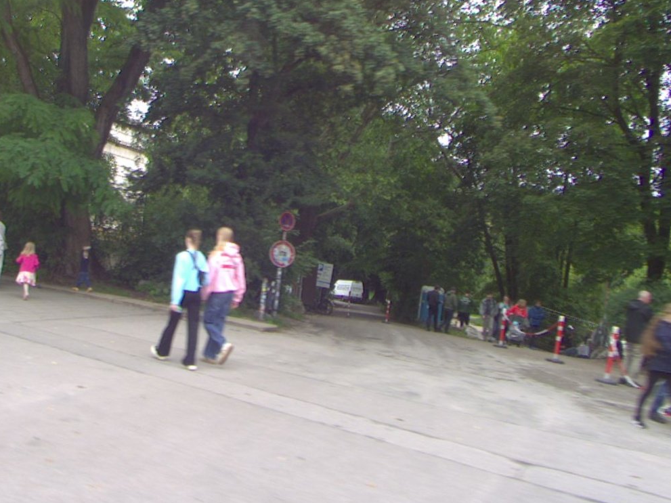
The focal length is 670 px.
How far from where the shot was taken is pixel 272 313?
52.4 feet

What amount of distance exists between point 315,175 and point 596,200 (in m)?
15.6

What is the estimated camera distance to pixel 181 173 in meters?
13.2

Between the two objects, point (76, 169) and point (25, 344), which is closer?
point (25, 344)

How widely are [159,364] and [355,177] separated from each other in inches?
897

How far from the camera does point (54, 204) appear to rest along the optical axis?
46.7ft

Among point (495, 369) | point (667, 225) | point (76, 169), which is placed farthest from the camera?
point (667, 225)

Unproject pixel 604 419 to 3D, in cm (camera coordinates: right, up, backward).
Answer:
(325, -201, -891)

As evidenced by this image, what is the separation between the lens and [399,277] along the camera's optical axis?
54403mm

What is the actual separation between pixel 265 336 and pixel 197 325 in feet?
13.2

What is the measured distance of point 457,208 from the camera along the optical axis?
41.5 m

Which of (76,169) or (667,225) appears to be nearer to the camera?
(76,169)

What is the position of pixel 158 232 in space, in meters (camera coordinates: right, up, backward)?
(-4.86, 0.51, -17.91)

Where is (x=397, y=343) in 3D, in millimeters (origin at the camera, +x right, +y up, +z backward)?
(1241, -1857, -14328)

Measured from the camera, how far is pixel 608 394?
11369 millimetres

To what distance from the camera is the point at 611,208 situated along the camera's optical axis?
906 inches

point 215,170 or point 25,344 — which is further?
point 215,170

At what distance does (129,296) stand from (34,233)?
319cm

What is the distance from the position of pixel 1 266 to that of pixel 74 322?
399 cm

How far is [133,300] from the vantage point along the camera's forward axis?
1447 cm

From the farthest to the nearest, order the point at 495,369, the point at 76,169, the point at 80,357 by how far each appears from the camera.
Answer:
the point at 76,169
the point at 495,369
the point at 80,357

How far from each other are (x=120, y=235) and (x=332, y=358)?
9101 mm

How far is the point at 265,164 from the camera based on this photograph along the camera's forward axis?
1430 centimetres
